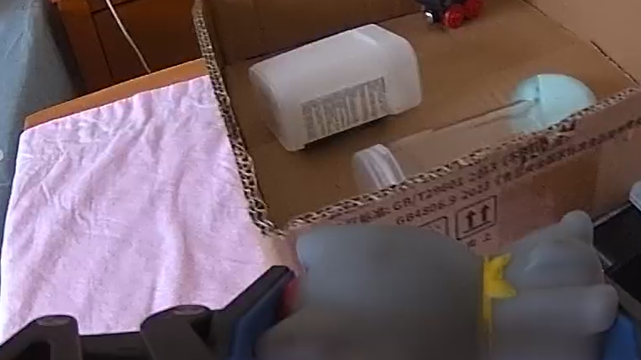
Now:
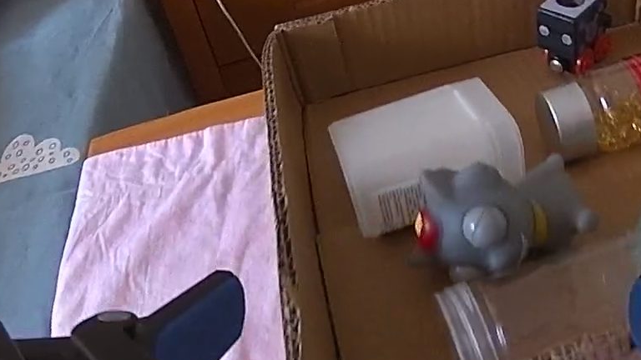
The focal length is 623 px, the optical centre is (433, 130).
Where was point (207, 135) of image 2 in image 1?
[136, 100]
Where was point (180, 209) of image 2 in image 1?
[118, 156]
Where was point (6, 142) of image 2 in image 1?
out of view
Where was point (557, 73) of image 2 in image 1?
[435, 28]
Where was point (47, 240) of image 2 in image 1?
out of view
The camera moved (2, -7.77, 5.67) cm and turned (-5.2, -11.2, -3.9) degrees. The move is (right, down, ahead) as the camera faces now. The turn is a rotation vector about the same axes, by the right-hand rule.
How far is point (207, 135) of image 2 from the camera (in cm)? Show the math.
In image 1: (136, 100)
Lens distortion: too large to triangulate
Depth ≈ 39.5 cm
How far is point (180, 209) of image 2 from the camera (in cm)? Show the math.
In image 1: (118, 156)
Lens distortion: too large to triangulate
Depth ≈ 35.2 cm
